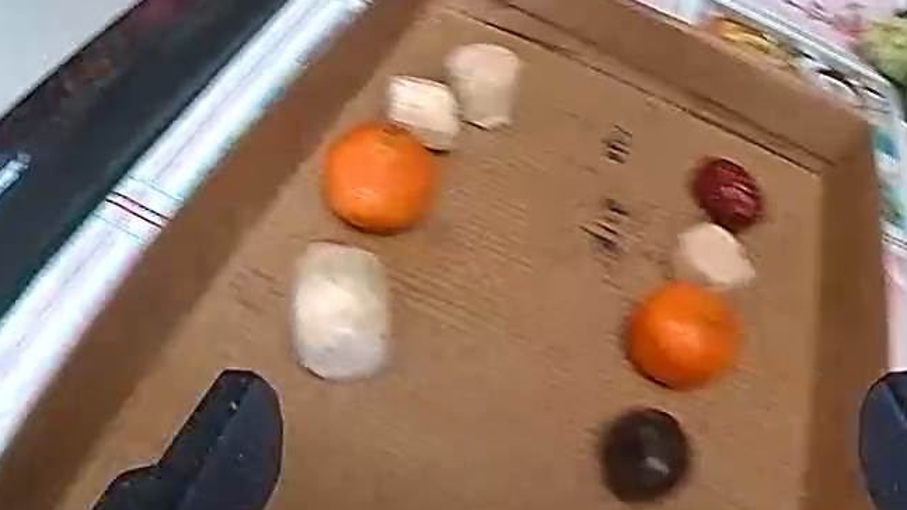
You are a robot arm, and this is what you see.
> To make 'the dark round fruit @ [642, 454] is ___ the camera than the red date' true, which would you put in the blank, farther from or closer to?
closer to
> With sorted(objs, key=lambda o: o.x), would the red date appear after or before a detection at the image's centre column?
after
> To centre the red date, which direction would be productive to pan, right or left?
right
> Would it be a mistake to say the dark round fruit @ [642, 454] is farther from the camera than the red date?
yes
